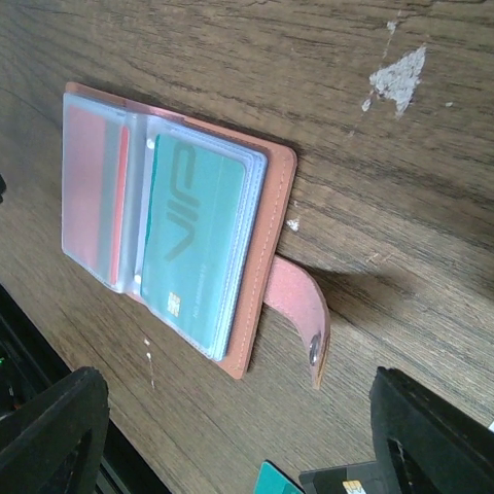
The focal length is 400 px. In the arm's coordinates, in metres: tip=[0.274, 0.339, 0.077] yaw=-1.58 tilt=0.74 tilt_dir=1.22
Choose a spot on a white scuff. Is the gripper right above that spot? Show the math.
White scuff: at (395, 81)
Where the gripper would land: (332, 332)
Gap right in the image ≈ 0.008 m
Gap up in the image ≈ 0.076 m
Image right, in the arm's axes = (cos(yaw), sin(yaw)) = (cos(-1.58), sin(-1.58)) = (-0.009, -1.000)
Image up, in the arm's axes = (-sin(yaw), cos(yaw)) = (1.000, -0.009)
Move = gap right * image right + gap up * image up = 0.008 * (-0.009, -1.000) + 0.076 * (1.000, -0.009) = (0.076, -0.009) m
Target = tip + move = (0.274, 0.339) + (0.076, -0.009) = (0.350, 0.330) m
Distance to move = sqrt(0.076^2 + (-0.009)^2) = 0.077 m
Lined up (within 0.02 m)? 0.077 >= 0.02, so no
